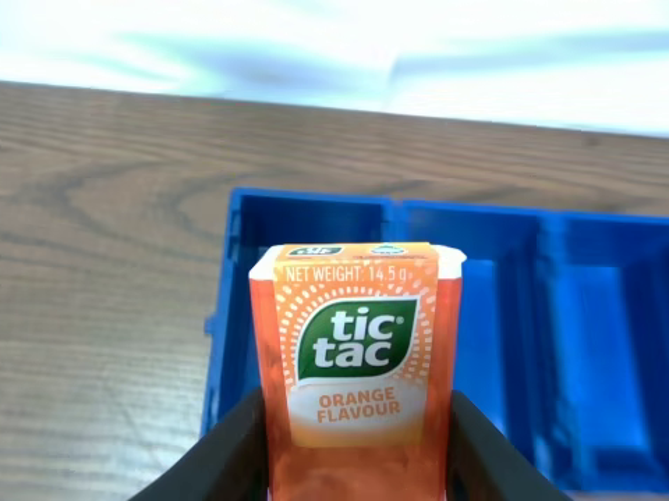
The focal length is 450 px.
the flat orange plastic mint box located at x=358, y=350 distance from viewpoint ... 7.2cm
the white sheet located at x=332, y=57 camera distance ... 32.5cm
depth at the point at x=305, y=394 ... 7.4cm
